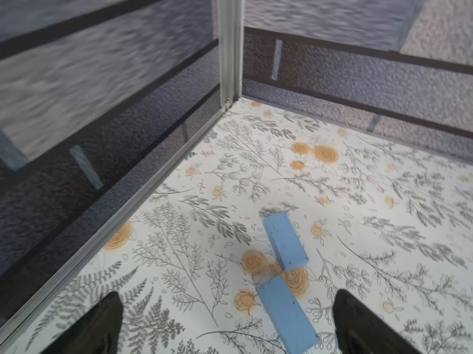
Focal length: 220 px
The light blue block seen at x=290, y=321 width in centimeters? -> roughly 3.1 cm
